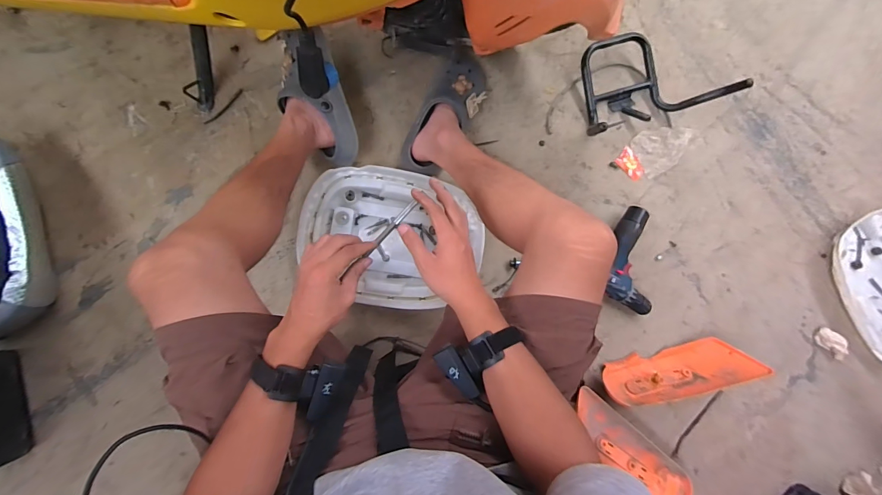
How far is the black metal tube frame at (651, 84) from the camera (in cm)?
82.4
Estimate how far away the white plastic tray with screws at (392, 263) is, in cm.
76.9
